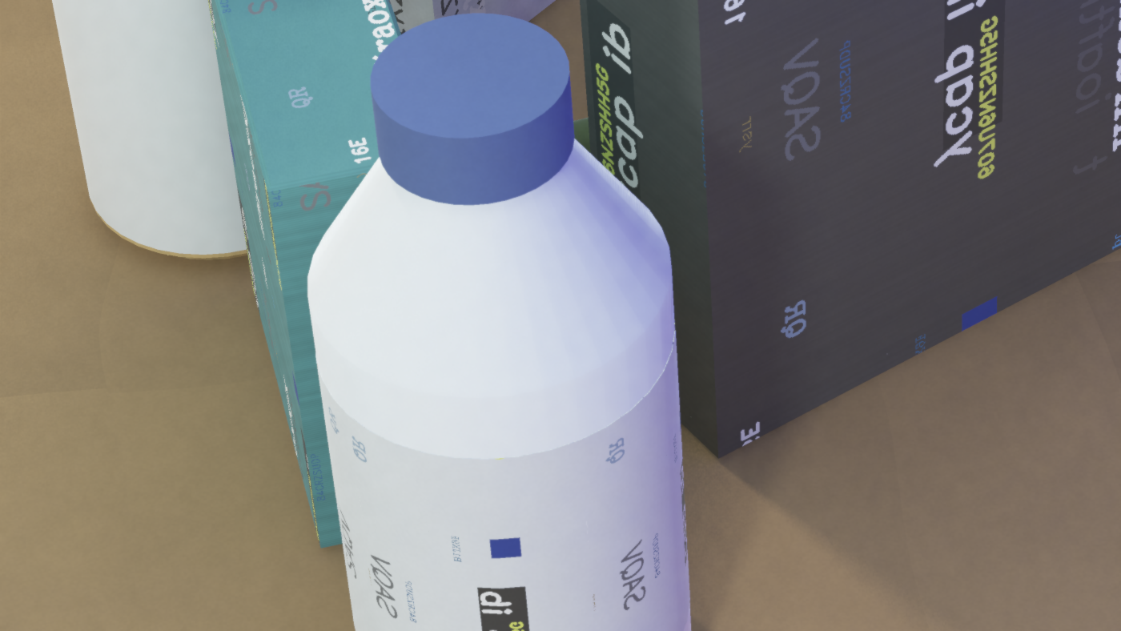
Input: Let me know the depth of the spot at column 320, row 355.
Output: Roughly 58.3 centimeters.
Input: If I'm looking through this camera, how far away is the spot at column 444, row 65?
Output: Roughly 56.0 centimeters.
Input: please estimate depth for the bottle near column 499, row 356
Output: Roughly 56.2 centimeters.
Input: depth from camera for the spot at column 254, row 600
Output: Roughly 66.0 centimeters.
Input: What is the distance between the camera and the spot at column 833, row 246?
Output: Roughly 66.3 centimeters.
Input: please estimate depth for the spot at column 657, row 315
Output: Roughly 57.5 centimeters.
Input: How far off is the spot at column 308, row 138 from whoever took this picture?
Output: Roughly 62.0 centimeters.
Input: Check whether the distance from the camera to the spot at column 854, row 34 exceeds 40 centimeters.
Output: Yes.
